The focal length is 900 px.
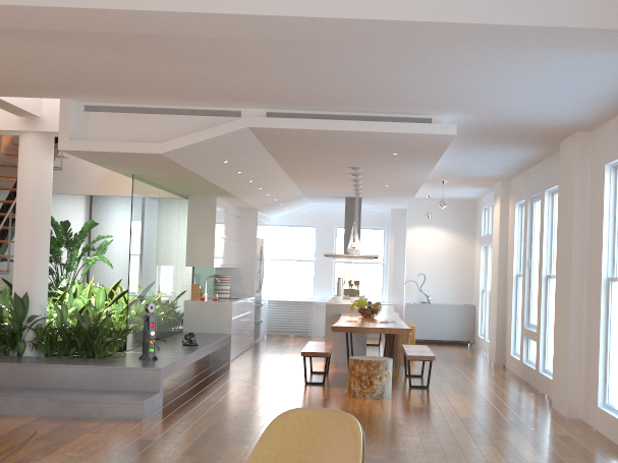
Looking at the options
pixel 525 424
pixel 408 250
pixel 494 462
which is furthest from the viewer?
pixel 408 250

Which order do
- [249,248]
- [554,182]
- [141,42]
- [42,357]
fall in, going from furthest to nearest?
[249,248]
[554,182]
[42,357]
[141,42]

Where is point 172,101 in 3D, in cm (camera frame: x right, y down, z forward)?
(-115, -111, 781)

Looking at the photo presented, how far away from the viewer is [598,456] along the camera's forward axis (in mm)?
6574

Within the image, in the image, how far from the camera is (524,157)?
34.0ft

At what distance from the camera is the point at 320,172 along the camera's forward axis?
37.2ft

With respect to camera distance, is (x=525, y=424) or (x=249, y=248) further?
(x=249, y=248)

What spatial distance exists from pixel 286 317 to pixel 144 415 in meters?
9.90

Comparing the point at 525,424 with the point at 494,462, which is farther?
the point at 525,424

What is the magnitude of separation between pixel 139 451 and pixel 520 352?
21.4ft

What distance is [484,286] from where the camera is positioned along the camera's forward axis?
1604 centimetres

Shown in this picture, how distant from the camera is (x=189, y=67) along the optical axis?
21.1 ft

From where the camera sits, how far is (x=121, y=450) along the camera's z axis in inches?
254

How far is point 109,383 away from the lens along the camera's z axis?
834cm

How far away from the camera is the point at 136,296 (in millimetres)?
10136

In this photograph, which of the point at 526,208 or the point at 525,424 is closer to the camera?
the point at 525,424

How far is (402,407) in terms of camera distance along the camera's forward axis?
28.7 feet

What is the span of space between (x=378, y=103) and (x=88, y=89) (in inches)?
92.1

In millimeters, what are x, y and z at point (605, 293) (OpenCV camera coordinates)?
(2593, 543, 7731)

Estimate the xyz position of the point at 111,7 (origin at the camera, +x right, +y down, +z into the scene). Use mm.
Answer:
(-1006, -1146, 4741)

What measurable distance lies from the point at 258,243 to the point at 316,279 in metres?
2.70

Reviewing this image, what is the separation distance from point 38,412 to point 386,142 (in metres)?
3.87

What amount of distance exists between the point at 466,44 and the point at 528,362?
23.3 feet
